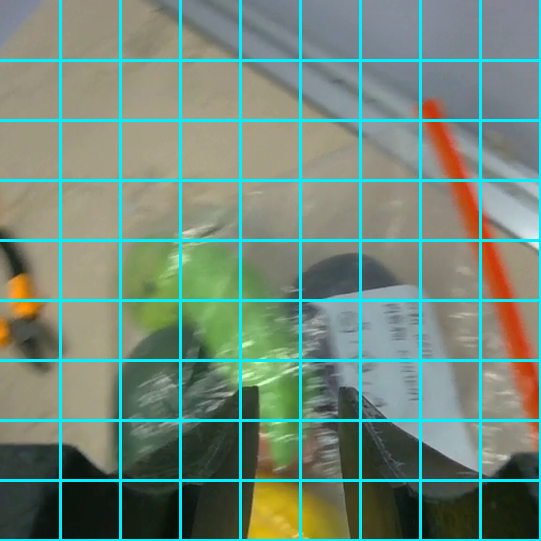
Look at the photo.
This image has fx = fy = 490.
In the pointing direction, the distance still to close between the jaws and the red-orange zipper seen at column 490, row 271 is 14.7 cm.
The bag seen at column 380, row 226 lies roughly 21.1 cm from the fingertips.
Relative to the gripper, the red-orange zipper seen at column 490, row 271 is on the right.
